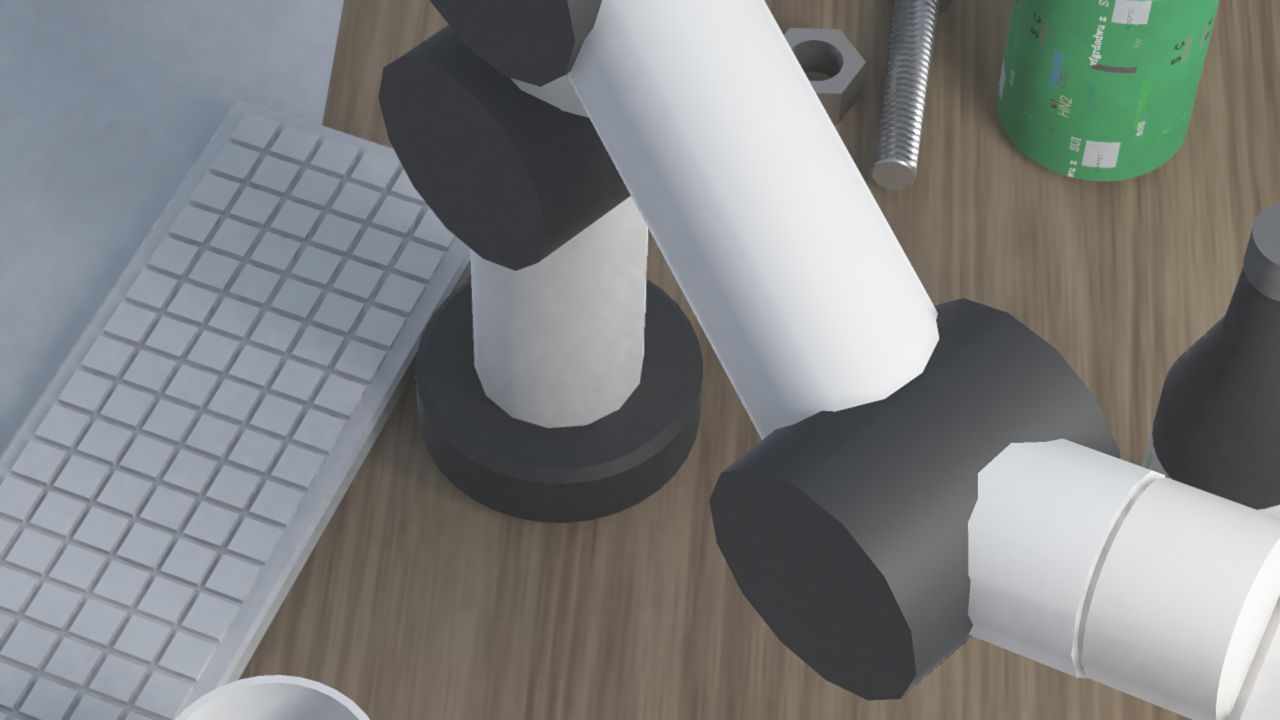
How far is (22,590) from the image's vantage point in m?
1.16

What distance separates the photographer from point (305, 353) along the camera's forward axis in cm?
122.7

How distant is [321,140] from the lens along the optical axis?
130.1 cm

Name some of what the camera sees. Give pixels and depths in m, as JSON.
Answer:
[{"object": "bolt", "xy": [905, 91], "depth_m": 1.311}]

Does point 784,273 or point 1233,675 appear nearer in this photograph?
point 1233,675

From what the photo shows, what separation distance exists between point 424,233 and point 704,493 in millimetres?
168

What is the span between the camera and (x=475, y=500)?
1.20 metres

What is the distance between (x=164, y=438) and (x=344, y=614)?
0.10 meters

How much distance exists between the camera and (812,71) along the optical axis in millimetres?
1350

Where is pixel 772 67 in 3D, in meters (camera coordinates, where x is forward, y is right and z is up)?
(0.950, 0.042, 0.092)

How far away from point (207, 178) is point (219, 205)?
0.053ft

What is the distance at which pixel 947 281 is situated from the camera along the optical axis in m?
1.28

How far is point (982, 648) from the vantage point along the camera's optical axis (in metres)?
1.17

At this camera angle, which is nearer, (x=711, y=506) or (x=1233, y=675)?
(x=1233, y=675)

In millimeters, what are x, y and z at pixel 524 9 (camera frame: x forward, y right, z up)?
(963, -37, 112)

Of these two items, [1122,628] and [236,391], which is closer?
[1122,628]

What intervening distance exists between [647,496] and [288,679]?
22.5 centimetres

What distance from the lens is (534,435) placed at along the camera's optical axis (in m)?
1.18
